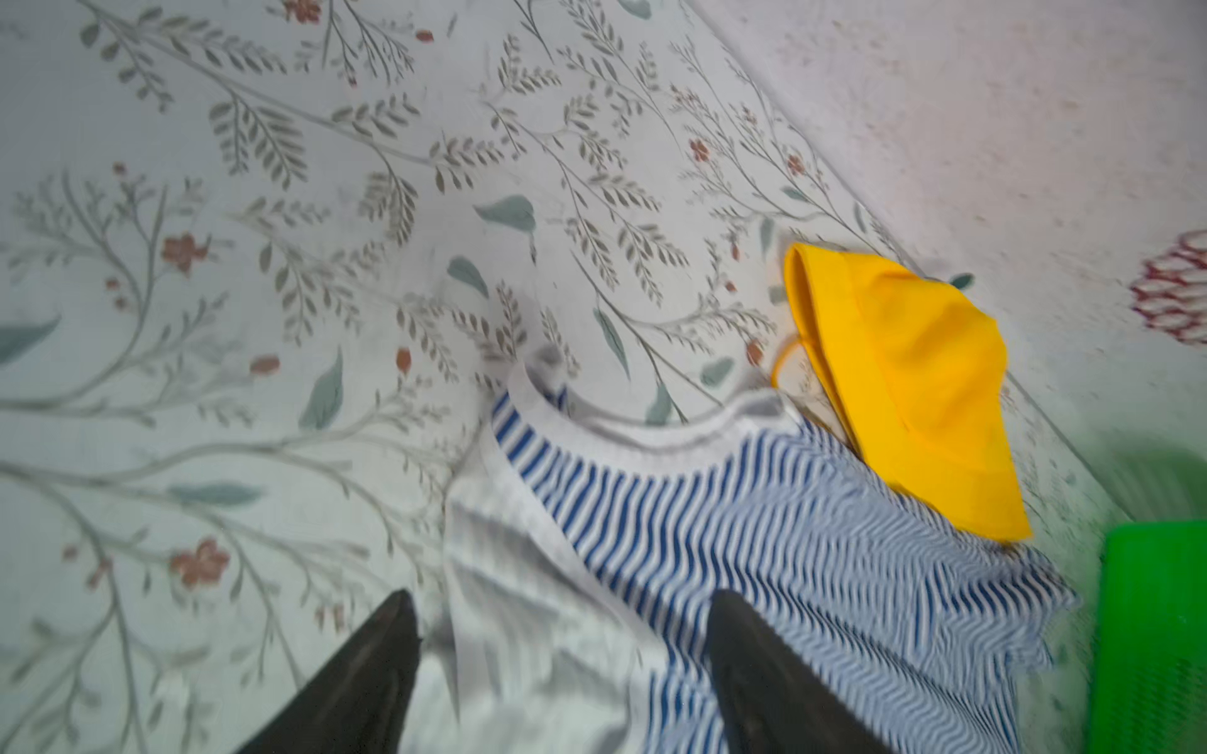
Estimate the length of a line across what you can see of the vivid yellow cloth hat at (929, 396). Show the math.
Physical size ≈ 25.8 cm
Opposite edges: (858, 254), (1001, 540)
Apparent size = √((1001 - 858)² + (540 - 254)²) = 320 px
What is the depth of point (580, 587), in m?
0.204
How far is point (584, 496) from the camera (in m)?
0.211
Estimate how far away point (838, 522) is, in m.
0.285
